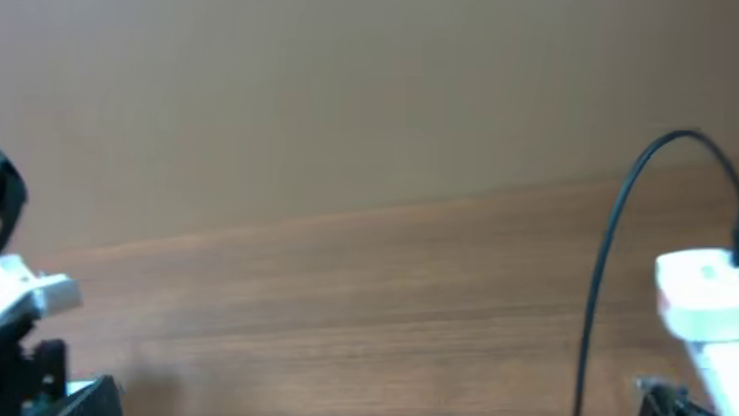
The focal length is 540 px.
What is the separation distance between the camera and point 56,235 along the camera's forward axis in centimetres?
74.9

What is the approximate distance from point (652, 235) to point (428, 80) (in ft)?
0.88

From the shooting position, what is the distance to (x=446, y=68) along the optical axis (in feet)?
1.85

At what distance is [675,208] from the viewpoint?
0.49 meters

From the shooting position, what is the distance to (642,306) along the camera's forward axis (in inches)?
14.88

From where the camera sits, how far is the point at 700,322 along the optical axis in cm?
29.4

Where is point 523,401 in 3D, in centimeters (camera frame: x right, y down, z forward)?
(9.5, 12.0, 32.6)

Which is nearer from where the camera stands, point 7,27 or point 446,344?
point 446,344

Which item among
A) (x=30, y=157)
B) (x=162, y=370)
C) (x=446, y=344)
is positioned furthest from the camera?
(x=30, y=157)

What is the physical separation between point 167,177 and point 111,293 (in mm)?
158

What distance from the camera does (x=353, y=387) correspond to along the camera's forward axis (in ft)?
1.23

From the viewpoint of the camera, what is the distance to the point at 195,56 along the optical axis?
603 mm

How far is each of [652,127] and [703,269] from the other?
296 mm

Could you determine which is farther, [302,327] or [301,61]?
[301,61]

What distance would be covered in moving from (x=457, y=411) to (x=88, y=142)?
574 mm

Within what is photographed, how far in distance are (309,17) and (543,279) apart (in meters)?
0.35

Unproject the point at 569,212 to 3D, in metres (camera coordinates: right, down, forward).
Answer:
(0.200, 0.004, 0.529)

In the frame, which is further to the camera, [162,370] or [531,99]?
[531,99]

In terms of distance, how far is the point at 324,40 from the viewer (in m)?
0.57

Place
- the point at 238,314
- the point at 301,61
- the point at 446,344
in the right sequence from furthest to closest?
the point at 301,61
the point at 238,314
the point at 446,344

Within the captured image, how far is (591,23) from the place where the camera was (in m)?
0.52

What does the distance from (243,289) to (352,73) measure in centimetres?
25.6

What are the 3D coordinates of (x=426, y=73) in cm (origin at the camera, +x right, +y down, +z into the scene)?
(6.1, -14.3, 57.0)
